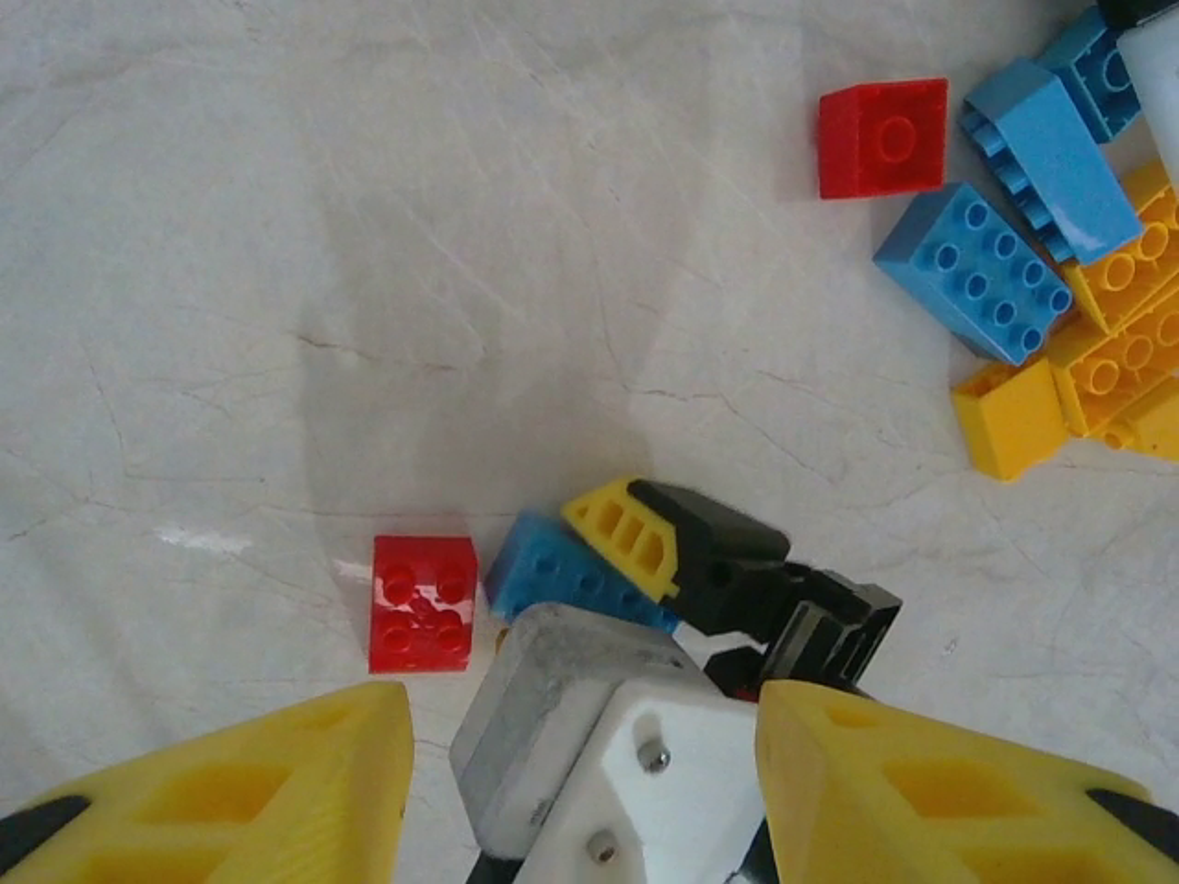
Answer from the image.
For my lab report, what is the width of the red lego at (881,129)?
I'd put it at 0.037 meters.
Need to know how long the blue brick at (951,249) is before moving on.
close to 0.065 meters
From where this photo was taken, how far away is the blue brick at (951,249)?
Maybe 0.232 meters.
